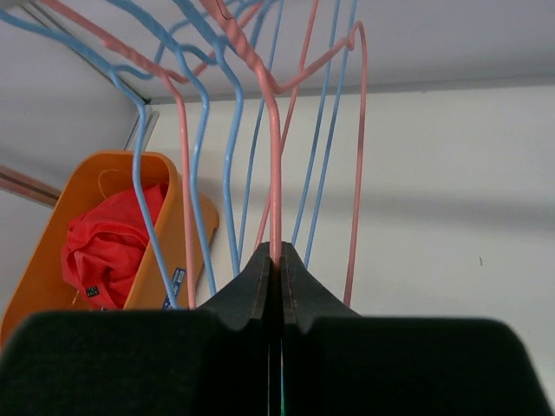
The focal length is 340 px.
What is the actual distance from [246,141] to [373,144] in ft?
0.876

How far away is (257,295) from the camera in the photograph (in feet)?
0.293

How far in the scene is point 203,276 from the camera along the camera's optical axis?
2.077 ft

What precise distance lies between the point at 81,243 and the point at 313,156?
0.382 meters

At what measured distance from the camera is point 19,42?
0.689 metres

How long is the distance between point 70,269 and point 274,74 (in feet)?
1.686

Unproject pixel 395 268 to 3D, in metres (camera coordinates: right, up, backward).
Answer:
(0.174, -0.083, -0.499)

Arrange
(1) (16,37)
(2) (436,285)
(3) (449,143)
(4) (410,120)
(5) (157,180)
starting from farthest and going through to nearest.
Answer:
(1) (16,37), (5) (157,180), (4) (410,120), (3) (449,143), (2) (436,285)

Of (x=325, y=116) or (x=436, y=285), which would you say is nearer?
(x=436, y=285)

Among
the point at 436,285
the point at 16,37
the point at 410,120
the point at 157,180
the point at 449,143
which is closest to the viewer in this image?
the point at 436,285

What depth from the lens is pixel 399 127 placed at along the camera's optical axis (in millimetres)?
584

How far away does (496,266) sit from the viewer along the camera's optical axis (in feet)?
1.465

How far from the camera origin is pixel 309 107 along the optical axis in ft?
2.245

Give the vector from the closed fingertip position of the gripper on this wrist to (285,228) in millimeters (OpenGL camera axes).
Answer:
(14, -11, -452)

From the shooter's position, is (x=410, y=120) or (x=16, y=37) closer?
(x=410, y=120)

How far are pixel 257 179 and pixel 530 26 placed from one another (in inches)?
18.80

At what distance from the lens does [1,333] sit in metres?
0.554

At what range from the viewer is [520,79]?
1.741 ft

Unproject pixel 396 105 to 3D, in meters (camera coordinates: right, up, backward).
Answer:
(0.212, 0.192, -0.603)

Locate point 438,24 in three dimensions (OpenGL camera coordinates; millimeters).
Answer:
(235, 276, -492)

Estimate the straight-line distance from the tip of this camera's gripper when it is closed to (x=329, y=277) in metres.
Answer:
0.403

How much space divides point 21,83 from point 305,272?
855 millimetres

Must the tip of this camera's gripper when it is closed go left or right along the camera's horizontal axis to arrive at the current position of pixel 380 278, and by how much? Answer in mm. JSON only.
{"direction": "right", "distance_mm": 153}

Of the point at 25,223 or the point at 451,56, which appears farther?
the point at 25,223

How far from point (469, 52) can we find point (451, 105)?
81 millimetres

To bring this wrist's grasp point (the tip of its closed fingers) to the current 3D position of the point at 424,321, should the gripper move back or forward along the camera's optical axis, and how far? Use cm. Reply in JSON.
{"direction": "back", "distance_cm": 11.6}

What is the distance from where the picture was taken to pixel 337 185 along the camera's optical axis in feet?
1.940
